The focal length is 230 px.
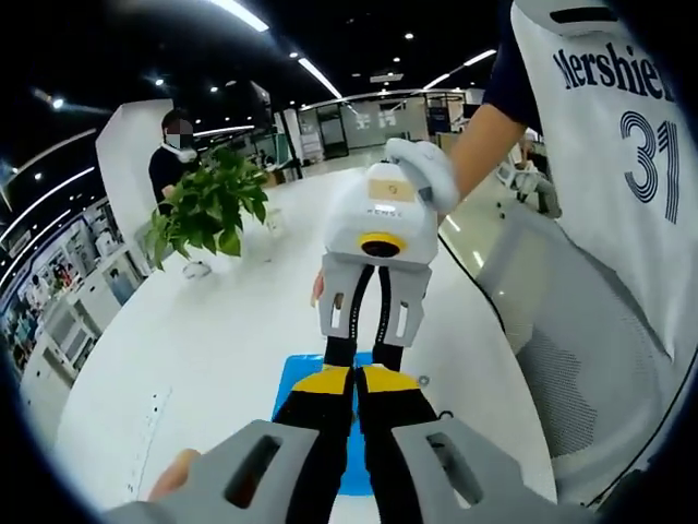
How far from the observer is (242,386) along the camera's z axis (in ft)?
0.943

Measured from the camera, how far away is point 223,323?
1.384ft

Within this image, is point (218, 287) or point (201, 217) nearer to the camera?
point (201, 217)

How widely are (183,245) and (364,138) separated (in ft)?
19.404

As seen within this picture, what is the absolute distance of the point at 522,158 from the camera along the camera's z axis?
159.0cm

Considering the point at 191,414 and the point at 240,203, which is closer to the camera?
the point at 191,414

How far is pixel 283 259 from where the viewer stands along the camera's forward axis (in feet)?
1.986

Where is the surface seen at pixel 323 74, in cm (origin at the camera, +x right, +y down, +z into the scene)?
(-60.3, -398.1, 362.7)

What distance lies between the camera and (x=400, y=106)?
15.956 ft

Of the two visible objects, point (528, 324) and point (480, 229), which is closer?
point (528, 324)

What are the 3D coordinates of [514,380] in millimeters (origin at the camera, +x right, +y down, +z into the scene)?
(213, 154, 216)

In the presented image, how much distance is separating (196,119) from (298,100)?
264.0 cm

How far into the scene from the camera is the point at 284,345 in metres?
0.353

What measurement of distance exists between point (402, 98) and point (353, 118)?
1.427 metres

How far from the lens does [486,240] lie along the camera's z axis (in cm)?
190.9

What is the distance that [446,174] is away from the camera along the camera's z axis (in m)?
0.124

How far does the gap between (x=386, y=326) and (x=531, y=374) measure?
288mm
